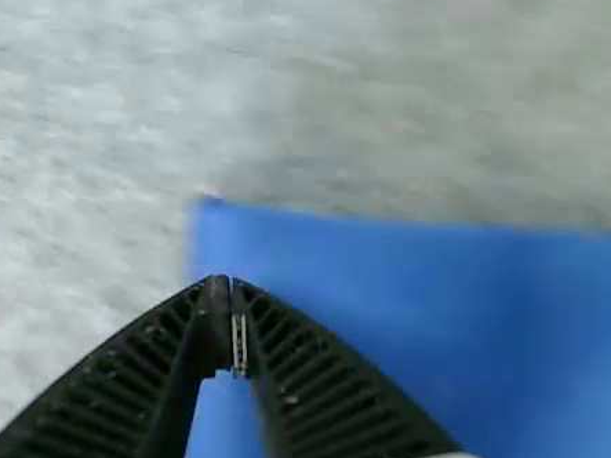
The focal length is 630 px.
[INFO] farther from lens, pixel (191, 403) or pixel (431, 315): pixel (431, 315)
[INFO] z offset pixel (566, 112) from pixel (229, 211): 2 centimetres
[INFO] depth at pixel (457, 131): 17 centimetres
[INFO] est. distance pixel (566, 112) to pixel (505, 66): 2 centimetres
